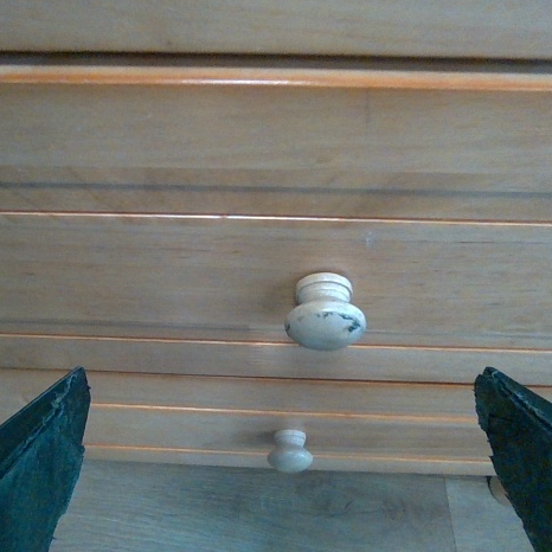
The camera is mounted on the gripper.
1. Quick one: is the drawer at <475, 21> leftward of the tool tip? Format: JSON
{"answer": false}
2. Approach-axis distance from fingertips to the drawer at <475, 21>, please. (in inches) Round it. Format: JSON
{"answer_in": 1}
